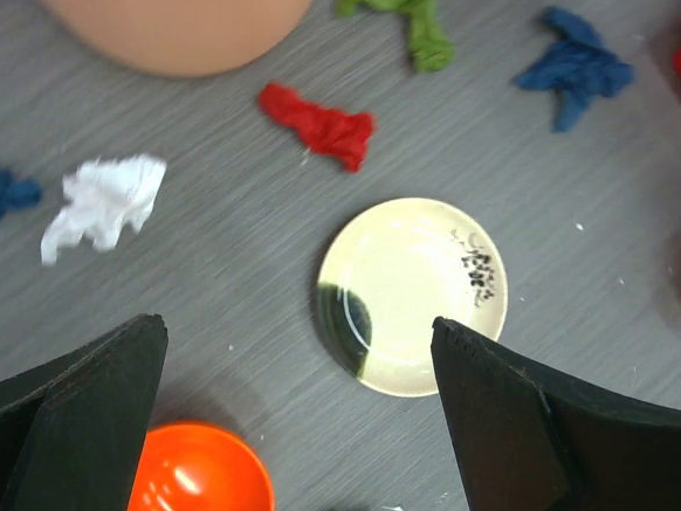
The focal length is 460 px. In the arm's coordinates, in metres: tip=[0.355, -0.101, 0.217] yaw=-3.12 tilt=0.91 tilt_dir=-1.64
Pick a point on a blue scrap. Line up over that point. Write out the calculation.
Blue scrap: pixel (578, 67)
Spot straight below the gripper: (268, 298)
Gap right in the picture: about 0.249 m
Gap up in the picture: about 0.186 m
Picture right, in the arm's axes = (cos(yaw), sin(yaw)) = (cos(-3.12), sin(-3.12)) = (-1.000, -0.022)
Picture up, in the arm's axes = (-sin(yaw), cos(yaw)) = (0.022, -1.000)
Move = gap right * picture right + gap up * picture up = 0.249 * (-1.000, -0.022) + 0.186 * (0.022, -1.000) = (-0.245, -0.191) m
New position = tip + move = (0.355, -0.101) + (-0.245, -0.191) = (0.110, -0.292) m
Length of the move = sqrt((-0.245)^2 + (-0.191)^2) = 0.311 m
Lined up before moving (within 0.02 m)? 0.311 >= 0.02, so no
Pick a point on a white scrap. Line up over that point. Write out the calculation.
White scrap: pixel (110, 194)
Spot straight below the gripper: (268, 298)
Gap right in the picture: about -0.109 m
Gap up in the picture: about 0.073 m
Picture right, in the arm's axes = (cos(yaw), sin(yaw)) = (cos(-3.12), sin(-3.12)) = (-1.000, -0.022)
Picture up, in the arm's axes = (-sin(yaw), cos(yaw)) = (0.022, -1.000)
Move = gap right * picture right + gap up * picture up = -0.109 * (-1.000, -0.022) + 0.073 * (0.022, -1.000) = (0.111, -0.071) m
New position = tip + move = (0.355, -0.101) + (0.111, -0.071) = (0.466, -0.172) m
Length of the move = sqrt(0.111^2 + (-0.071)^2) = 0.132 m
Lined up before moving (within 0.02 m)? 0.132 >= 0.02, so no
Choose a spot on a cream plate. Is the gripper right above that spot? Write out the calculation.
Cream plate: pixel (412, 262)
Spot straight below the gripper: (268, 298)
Gap right in the picture: about 0.112 m
Gap up in the picture: about 0.028 m
Picture right, in the arm's axes = (cos(yaw), sin(yaw)) = (cos(-3.12), sin(-3.12)) = (-1.000, -0.022)
Picture up, in the arm's axes = (-sin(yaw), cos(yaw)) = (0.022, -1.000)
Move = gap right * picture right + gap up * picture up = 0.112 * (-1.000, -0.022) + 0.028 * (0.022, -1.000) = (-0.111, -0.030) m
New position = tip + move = (0.355, -0.101) + (-0.111, -0.030) = (0.244, -0.131) m
Length of the move = sqrt((-0.111)^2 + (-0.030)^2) = 0.115 m
Lined up (within 0.02 m)? 0.115 >= 0.02, so no
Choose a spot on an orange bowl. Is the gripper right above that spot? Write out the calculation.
Orange bowl: pixel (204, 492)
Spot straight below the gripper: (268, 298)
Gap right in the picture: about -0.046 m
Gap up in the picture: about -0.133 m
Picture right, in the arm's axes = (cos(yaw), sin(yaw)) = (cos(-3.12), sin(-3.12)) = (-1.000, -0.022)
Picture up, in the arm's axes = (-sin(yaw), cos(yaw)) = (0.022, -1.000)
Move = gap right * picture right + gap up * picture up = -0.046 * (-1.000, -0.022) + (-0.133) * (0.022, -1.000) = (0.043, 0.134) m
New position = tip + move = (0.355, -0.101) + (0.043, 0.134) = (0.398, 0.033) m
Length of the move = sqrt(0.043^2 + 0.134^2) = 0.141 m
Lined up (within 0.02 m)? 0.141 >= 0.02, so no
